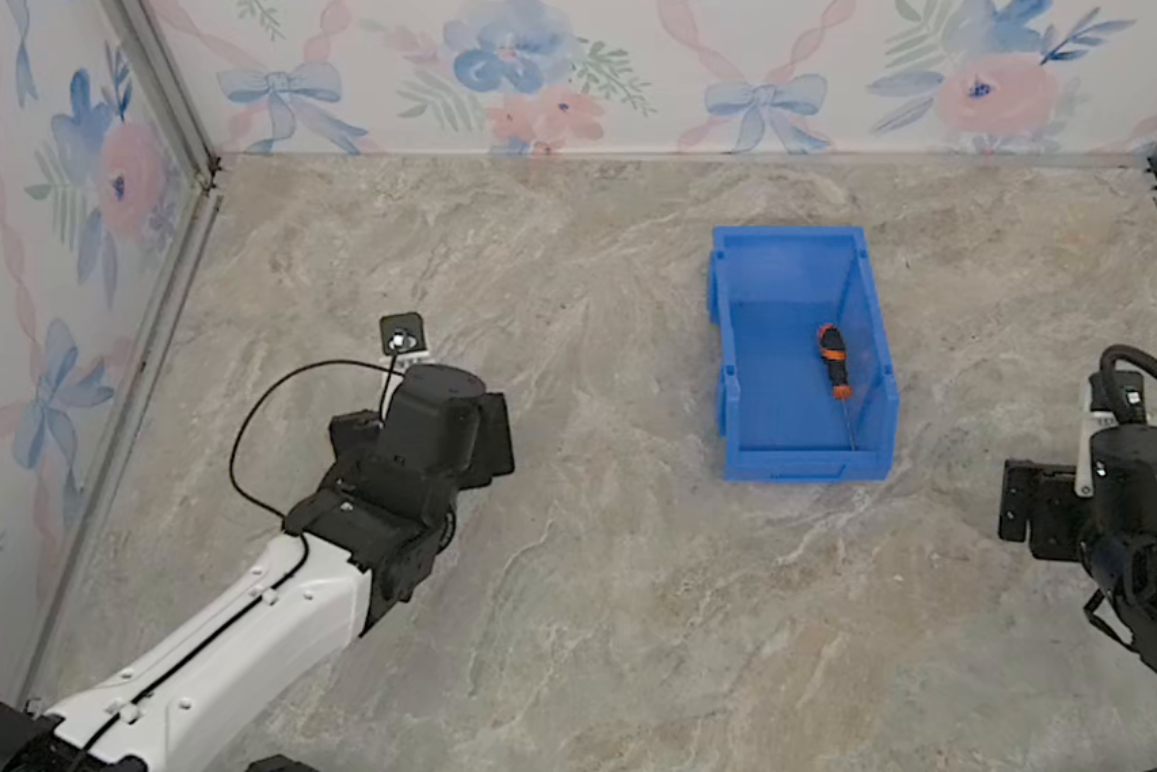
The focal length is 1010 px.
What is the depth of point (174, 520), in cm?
93.6
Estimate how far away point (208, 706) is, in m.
0.48
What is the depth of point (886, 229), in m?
1.16
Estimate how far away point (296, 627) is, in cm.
54.0
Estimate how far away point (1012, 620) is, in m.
0.88
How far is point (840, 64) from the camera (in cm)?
115.7
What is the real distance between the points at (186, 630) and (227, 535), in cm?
45.0
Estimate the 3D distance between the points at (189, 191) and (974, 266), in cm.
94.4
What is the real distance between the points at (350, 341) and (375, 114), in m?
0.30
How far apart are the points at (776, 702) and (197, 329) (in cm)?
69.4
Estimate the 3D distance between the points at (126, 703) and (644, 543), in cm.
53.0
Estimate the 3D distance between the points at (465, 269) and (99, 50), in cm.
44.2
